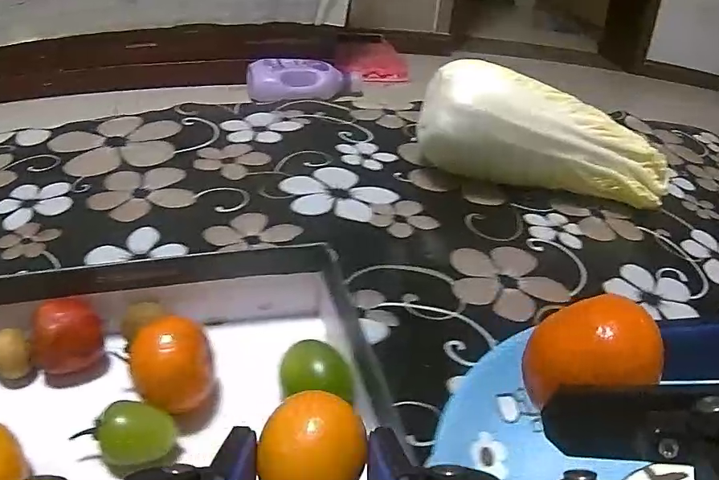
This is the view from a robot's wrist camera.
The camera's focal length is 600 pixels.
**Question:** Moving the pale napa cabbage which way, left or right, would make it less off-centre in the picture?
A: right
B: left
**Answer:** B

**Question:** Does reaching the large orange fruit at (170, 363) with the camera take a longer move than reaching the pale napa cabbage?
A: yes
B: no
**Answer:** B

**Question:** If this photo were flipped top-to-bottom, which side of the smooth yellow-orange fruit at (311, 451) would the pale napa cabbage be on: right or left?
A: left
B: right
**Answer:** B

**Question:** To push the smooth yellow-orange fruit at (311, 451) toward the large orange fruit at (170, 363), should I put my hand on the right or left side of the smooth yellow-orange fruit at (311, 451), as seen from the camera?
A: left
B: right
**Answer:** B

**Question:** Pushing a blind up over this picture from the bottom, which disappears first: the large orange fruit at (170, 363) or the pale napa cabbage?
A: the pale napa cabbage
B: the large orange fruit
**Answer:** B

